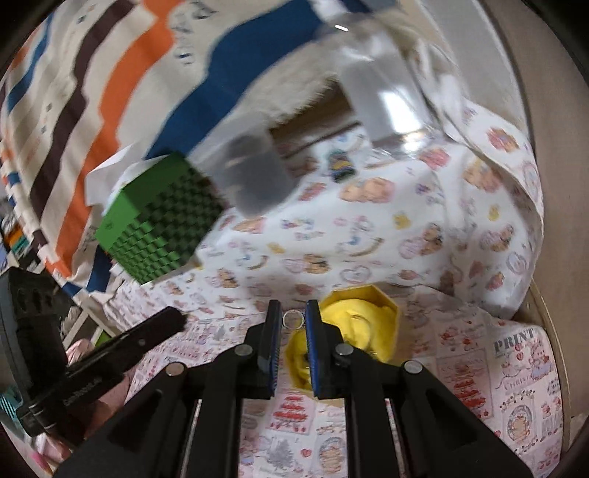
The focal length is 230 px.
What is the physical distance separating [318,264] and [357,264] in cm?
4.3

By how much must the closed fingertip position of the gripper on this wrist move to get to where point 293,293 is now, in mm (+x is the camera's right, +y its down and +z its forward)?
(-1, 23, 162)

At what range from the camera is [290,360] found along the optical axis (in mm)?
209

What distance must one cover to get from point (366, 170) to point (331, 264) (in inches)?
4.27

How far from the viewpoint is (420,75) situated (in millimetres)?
125

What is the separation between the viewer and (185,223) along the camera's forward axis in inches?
11.20

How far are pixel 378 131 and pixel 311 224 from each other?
4.50 inches

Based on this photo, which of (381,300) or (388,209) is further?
(381,300)

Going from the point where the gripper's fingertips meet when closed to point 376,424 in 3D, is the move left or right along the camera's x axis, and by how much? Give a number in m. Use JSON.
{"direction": "right", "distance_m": 0.022}

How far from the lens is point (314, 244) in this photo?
22.2cm

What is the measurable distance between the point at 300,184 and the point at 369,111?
0.113 metres

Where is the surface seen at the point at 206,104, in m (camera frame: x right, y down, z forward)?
(-0.113, -0.188, 0.235)

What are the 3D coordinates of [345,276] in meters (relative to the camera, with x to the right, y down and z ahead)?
(0.060, 0.033, 0.255)

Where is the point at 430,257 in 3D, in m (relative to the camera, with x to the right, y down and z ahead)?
(0.145, 0.010, 0.205)

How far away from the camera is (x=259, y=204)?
0.785 ft

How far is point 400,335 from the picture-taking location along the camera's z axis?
0.157m

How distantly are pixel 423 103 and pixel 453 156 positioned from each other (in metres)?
0.057

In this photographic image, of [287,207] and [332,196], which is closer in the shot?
[332,196]

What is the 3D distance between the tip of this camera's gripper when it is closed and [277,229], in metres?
0.111

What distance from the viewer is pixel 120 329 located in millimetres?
643

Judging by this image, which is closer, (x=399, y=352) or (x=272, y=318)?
(x=272, y=318)

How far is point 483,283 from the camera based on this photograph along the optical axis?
0.679 ft

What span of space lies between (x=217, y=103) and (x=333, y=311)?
0.960 feet

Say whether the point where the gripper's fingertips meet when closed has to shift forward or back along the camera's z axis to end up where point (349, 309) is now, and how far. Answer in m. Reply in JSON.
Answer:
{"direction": "forward", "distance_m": 0.098}

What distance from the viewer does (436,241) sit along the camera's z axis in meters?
0.195

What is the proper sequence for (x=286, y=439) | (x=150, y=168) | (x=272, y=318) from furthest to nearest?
(x=150, y=168) > (x=286, y=439) > (x=272, y=318)

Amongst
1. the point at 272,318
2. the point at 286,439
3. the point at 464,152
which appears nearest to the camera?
the point at 272,318
